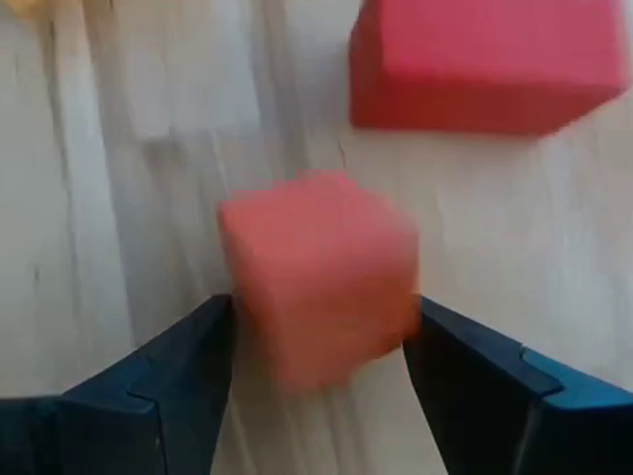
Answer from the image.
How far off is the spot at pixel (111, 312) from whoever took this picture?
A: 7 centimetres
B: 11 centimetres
B
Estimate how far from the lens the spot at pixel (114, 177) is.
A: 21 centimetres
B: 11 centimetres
B
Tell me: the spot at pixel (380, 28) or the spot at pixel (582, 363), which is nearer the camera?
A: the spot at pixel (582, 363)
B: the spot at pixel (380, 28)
B
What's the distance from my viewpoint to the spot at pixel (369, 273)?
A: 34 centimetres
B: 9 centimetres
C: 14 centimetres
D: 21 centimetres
B
